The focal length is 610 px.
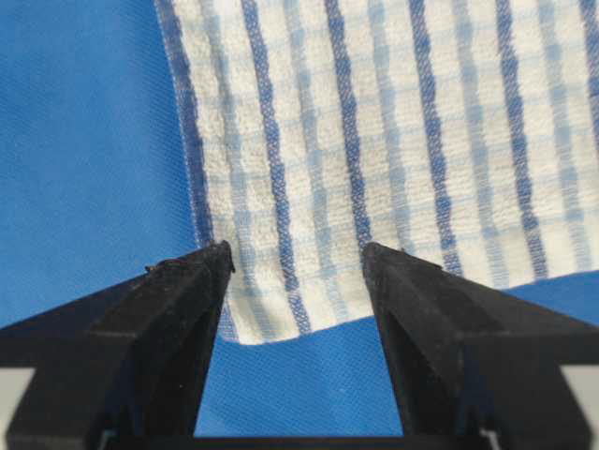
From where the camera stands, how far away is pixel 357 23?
7.69 inches

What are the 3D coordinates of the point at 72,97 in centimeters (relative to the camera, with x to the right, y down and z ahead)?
(-7.4, -4.5, 20.2)

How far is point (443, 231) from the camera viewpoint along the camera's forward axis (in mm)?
200

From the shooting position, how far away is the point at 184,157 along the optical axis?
0.653ft

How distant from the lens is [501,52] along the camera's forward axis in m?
0.192

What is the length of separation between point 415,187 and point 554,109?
0.164 ft

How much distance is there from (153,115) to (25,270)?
2.72 inches

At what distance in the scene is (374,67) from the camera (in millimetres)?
196

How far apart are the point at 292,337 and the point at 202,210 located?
0.052m

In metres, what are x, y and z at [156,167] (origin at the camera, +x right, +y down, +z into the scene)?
(-0.046, -0.022, 0.201)

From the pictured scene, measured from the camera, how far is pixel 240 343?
0.208 meters

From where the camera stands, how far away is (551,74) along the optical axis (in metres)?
0.192

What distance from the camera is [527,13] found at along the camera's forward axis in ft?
0.625

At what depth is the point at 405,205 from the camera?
0.200m

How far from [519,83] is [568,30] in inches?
0.85

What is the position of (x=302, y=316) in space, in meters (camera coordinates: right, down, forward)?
(0.002, 0.027, 0.205)

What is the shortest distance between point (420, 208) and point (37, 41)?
0.450 feet

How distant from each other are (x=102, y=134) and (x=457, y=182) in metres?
0.118
